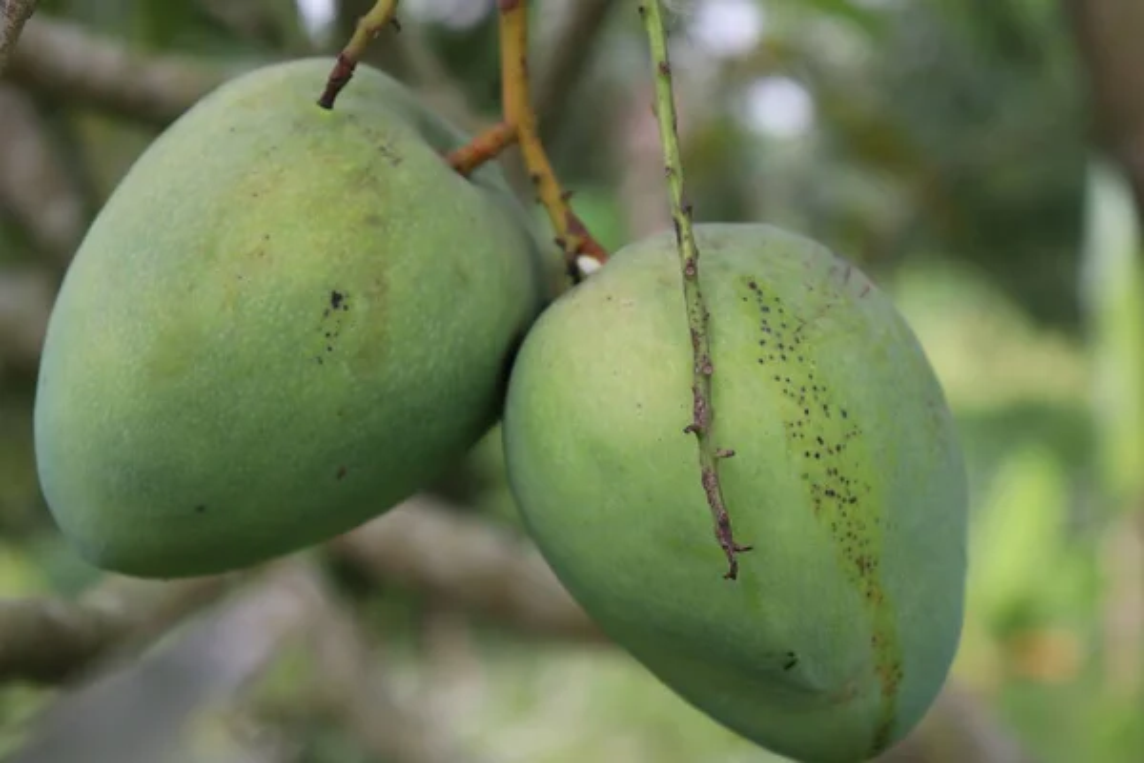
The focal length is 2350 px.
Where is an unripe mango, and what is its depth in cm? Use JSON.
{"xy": [277, 327], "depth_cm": 39.8}
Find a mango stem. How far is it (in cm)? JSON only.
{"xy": [481, 147], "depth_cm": 43.6}
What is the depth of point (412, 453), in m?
0.417
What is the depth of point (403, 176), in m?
0.417
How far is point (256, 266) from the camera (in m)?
0.401
